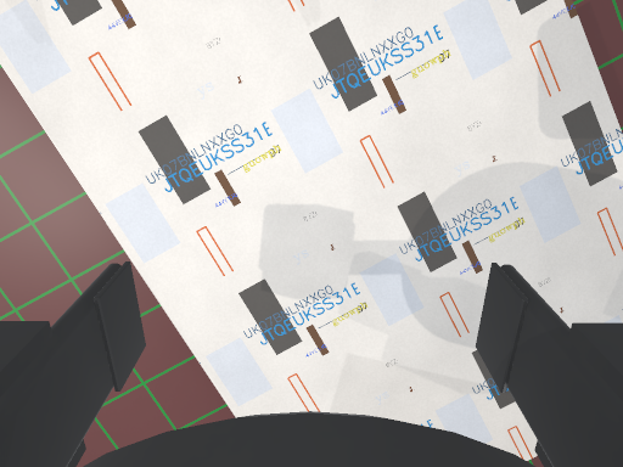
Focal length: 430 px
[request] Forward gap along the gripper's axis between gripper tips and the spot at pixel x=15, y=156? I need it in inches. Reply in plain English.
[reply] 2.6 inches or so.
[request] Forward gap along the gripper's axis between gripper tips and the book? I need it in inches. Reply in plain English.
[reply] 2.2 inches or so.
[request] Forward gap along the gripper's axis between gripper tips and the spot at pixel x=337, y=10? I need it in inches. Reply in plain English.
[reply] 2.7 inches or so.
